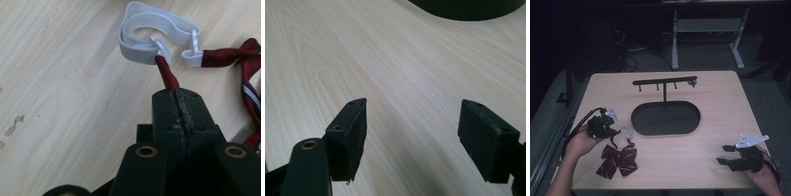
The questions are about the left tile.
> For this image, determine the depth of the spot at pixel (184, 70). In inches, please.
I'd say 6.6 in.
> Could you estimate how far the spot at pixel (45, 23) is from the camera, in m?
The camera is 0.184 m from the spot at pixel (45, 23).
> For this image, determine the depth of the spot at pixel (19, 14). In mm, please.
Its depth is about 187 mm.
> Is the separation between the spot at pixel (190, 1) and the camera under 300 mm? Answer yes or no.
yes
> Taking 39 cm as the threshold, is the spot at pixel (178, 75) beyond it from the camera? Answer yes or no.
no
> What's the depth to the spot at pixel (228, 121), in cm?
Estimated at 16.1 cm.
